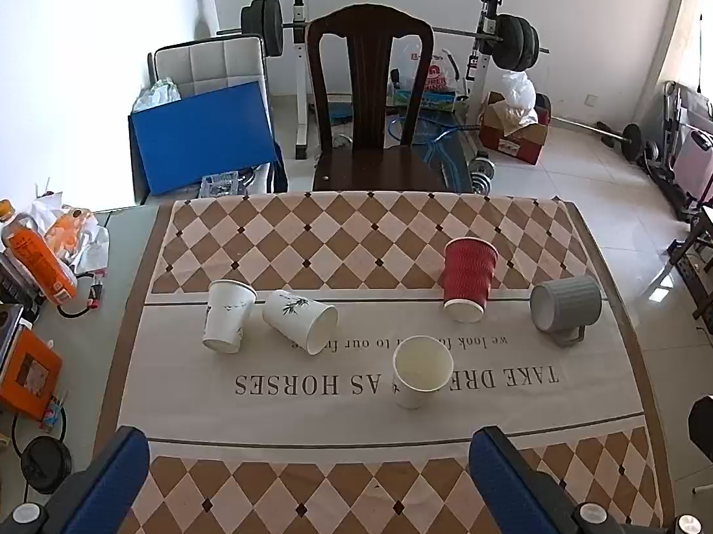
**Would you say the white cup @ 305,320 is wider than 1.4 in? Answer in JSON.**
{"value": true}

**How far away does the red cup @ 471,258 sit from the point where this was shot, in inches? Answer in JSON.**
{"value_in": 22}

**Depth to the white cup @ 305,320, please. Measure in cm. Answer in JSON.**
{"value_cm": 52}

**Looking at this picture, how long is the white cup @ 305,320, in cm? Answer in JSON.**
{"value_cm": 11}

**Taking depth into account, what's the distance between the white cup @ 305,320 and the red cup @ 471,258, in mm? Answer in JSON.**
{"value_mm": 265}

